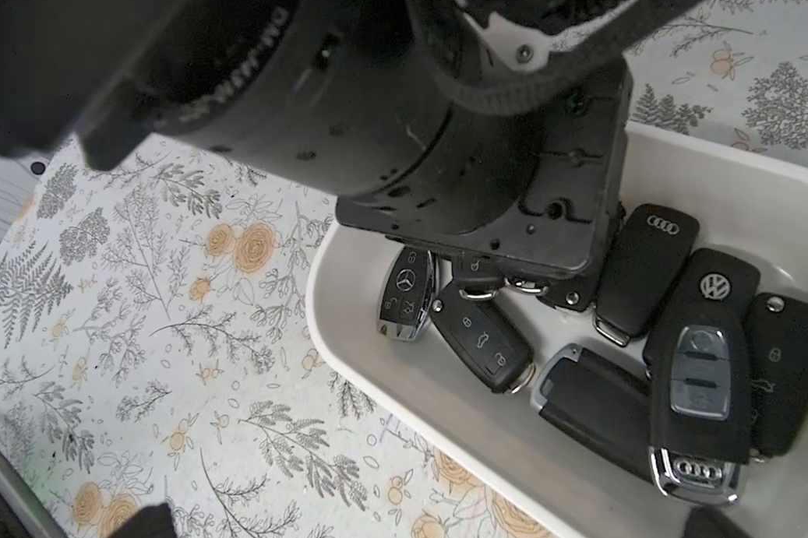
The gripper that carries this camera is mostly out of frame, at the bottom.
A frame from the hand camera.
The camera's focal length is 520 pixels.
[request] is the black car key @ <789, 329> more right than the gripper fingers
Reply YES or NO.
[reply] YES
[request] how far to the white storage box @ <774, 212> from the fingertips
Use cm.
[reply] about 21.5 cm
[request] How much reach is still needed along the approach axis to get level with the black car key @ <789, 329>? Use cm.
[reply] about 12.9 cm
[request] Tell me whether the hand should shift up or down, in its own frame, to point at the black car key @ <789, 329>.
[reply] down
